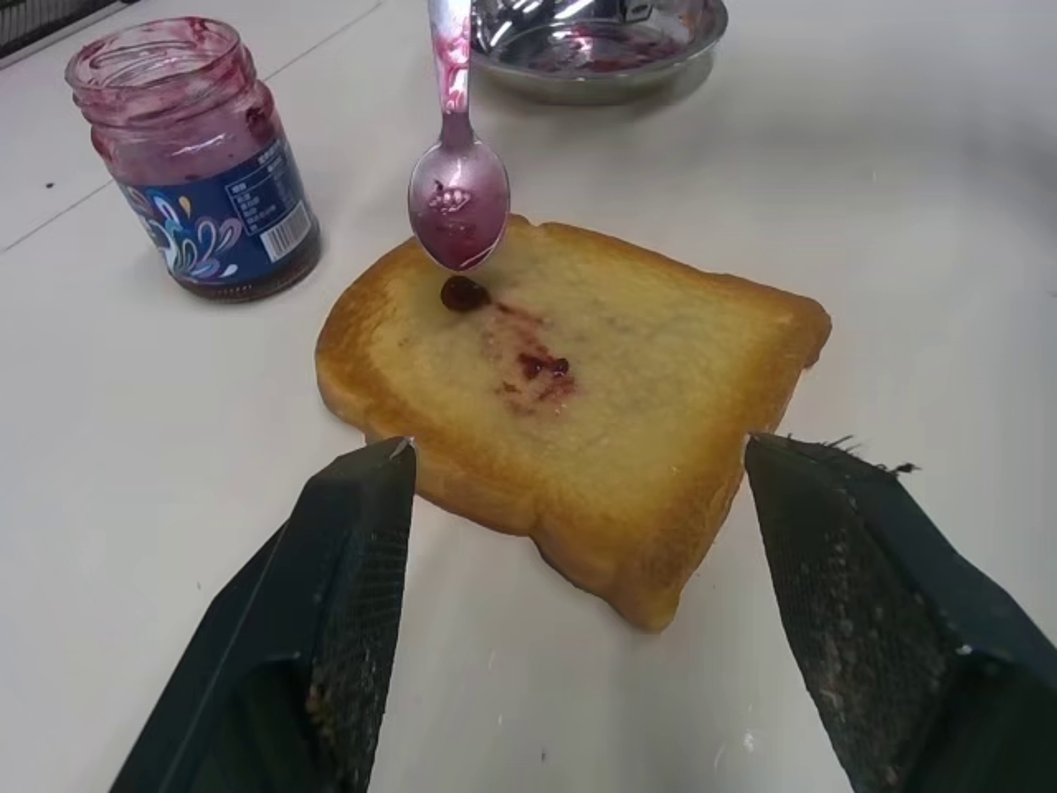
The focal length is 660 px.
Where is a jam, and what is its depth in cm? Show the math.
Position in the image: (189, 136)
Edge pixels: (123, 194), (281, 125)
Span in pixels = √((281 − 123)² + (194 − 125)²) = 172 px
True span ≈ 5.4 cm
Depth = focal length × true span / span in pixels = 660 × 5.4 / 172 = 20.7 cm
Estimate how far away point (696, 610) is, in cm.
15.8
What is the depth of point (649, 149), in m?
0.290
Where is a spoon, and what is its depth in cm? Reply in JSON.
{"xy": [459, 189], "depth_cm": 17.4}
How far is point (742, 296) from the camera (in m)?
0.199
